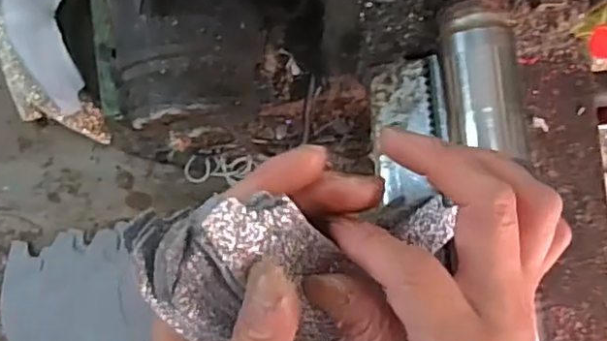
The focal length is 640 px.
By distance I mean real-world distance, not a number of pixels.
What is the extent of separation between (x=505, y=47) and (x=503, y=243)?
0.392ft

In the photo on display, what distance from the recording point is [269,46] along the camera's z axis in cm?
47.7

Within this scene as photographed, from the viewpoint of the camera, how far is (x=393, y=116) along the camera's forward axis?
1.096 feet

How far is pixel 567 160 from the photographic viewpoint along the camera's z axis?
0.330 m

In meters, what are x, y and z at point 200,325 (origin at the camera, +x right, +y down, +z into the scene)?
(-0.033, 0.052, 0.212)

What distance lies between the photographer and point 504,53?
292mm

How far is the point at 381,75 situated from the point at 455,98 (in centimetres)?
5.2

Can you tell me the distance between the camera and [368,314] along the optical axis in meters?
0.224

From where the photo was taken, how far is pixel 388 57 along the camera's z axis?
0.331 metres

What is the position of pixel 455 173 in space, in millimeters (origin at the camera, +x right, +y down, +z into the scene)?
(53, 1, 214)

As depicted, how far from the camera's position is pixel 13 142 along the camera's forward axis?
0.544 metres

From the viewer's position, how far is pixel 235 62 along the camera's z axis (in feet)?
1.303

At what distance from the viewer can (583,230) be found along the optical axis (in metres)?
0.327

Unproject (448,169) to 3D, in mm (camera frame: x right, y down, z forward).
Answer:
(51, 0, 215)
